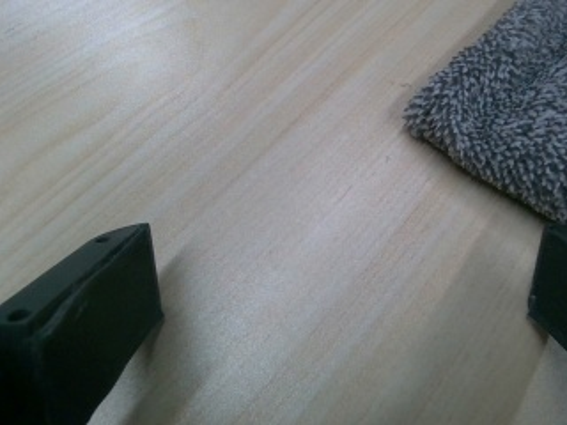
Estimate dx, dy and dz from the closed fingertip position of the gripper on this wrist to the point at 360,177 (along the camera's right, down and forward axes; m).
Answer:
(0.007, -0.018, 0.002)

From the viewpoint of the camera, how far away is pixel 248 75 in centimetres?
13.6

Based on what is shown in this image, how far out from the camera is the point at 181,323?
0.324 ft

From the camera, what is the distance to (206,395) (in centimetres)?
9.1

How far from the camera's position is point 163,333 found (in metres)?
0.098

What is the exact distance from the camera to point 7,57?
143mm

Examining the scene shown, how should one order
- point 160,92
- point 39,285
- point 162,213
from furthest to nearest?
point 160,92 > point 162,213 > point 39,285

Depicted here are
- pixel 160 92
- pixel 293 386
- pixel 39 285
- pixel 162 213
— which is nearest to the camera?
pixel 39 285

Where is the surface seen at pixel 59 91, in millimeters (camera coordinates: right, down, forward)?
(-76, -42, 135)

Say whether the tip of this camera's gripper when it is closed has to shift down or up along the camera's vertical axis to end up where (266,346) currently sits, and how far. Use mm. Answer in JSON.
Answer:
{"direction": "down", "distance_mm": 25}

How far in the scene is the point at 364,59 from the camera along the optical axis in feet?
0.450

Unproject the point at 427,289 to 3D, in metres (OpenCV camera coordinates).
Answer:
(0.038, 0.020, 0.099)

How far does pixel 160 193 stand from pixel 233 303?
40mm

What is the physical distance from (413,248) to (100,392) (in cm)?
8.0

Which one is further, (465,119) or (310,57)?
(310,57)

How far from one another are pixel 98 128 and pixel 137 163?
21mm

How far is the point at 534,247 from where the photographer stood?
10.3 centimetres

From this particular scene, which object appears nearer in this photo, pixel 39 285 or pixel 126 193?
pixel 39 285

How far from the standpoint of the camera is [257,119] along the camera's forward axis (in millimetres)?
127

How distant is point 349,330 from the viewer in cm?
9.6

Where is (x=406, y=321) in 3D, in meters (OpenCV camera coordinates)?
(0.031, 0.028, 0.096)

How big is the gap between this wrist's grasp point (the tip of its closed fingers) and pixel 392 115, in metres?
0.046

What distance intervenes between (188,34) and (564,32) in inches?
5.01

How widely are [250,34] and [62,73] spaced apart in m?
0.068

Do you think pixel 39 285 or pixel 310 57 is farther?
pixel 310 57

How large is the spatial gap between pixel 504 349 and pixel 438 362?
0.017m

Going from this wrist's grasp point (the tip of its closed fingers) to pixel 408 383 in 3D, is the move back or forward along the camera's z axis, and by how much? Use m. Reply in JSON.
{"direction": "back", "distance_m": 0.023}
